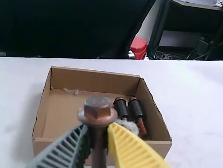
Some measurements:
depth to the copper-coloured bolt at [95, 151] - 0.124 m.
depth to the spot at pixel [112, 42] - 0.702 m.
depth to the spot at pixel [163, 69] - 0.529 m.
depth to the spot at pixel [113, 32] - 0.671 m.
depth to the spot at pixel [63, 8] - 0.562 m.
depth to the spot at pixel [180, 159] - 0.281 m.
